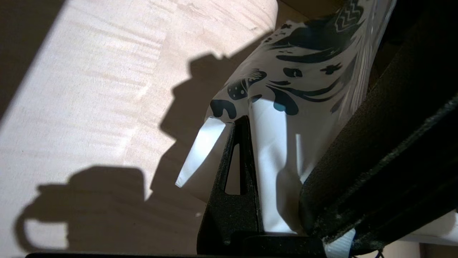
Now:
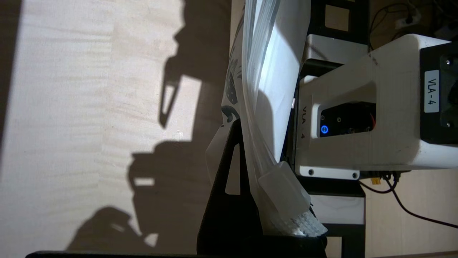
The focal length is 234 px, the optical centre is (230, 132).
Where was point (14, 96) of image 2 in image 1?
[32, 79]
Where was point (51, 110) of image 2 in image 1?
[73, 106]
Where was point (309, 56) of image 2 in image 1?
hidden
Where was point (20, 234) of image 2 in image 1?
out of view
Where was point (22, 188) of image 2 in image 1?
[0, 201]
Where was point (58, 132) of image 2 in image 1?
[74, 135]
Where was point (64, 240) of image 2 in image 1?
out of view
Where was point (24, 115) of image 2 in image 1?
[37, 105]
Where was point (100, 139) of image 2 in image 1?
[123, 154]
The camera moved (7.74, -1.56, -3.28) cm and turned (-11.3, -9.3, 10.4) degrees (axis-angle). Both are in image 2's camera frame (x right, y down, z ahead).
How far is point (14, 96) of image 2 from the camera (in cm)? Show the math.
Match in image 1: (32, 79)
Lens distortion: small
Corrected for the turn = (32, 79) rotated by (11.3, 9.3, -10.4) degrees = (73, 69)
Parallax in x = 73 - 14 = 59 px
Pixels from centre = 73 - 230 = -157 px
Depth = (focal length * move right - pixels from centre * move ahead) / parallax = (234 * 7.74 - (-157) * (-3.28)) / 59 = (1811.16 - 514.96) / 59 = 1296.2 / 59 = 22.0 cm
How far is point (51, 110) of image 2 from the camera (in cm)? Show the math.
Match in image 1: (73, 106)
Lens distortion: small
Corrected for the turn = (73, 106) rotated by (11.3, 9.3, -10.4) degrees = (114, 87)
Parallax in x = 114 - 51 = 63 px
Pixels from centre = 114 - 230 = -116 px
Depth = (focal length * move right - pixels from centre * move ahead) / parallax = (234 * 7.74 - (-116) * (-3.28)) / 63 = (1811.16 - 380.48) / 63 = 1430.68 / 63 = 22.7 cm
